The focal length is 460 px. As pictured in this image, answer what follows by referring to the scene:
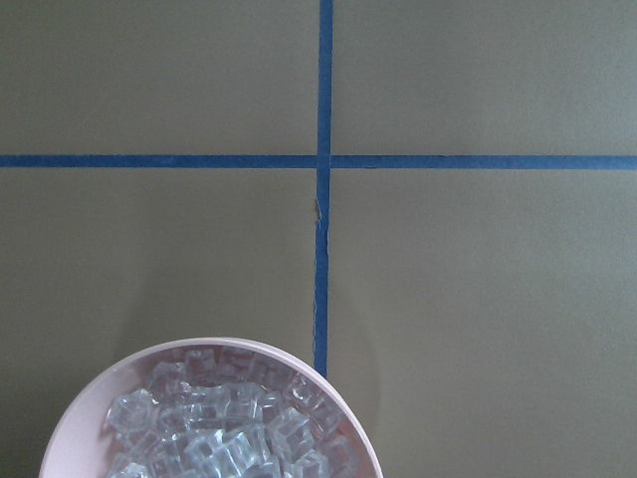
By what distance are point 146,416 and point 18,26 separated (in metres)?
0.32

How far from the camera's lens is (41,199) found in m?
0.37

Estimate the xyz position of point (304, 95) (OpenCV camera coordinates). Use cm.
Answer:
(-1.2, -11.0, 35.5)

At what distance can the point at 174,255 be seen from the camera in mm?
361

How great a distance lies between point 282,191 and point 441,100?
0.14 m

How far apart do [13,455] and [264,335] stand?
0.23 m

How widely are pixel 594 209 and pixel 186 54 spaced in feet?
1.09

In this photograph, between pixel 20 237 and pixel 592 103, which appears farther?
pixel 20 237

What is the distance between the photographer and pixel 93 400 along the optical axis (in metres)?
0.28

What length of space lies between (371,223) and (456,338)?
10.8 cm

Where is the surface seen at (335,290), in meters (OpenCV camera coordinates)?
(0.012, 0.041, 0.354)

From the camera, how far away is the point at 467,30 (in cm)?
34.8

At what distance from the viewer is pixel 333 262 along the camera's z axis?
0.35m

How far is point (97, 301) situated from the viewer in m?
0.36

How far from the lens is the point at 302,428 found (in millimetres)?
294

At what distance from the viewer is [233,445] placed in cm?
28.2

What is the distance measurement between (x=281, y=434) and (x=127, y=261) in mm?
179

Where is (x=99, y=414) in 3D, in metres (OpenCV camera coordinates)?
(-0.142, 0.114, 0.297)

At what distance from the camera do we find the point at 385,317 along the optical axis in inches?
13.85
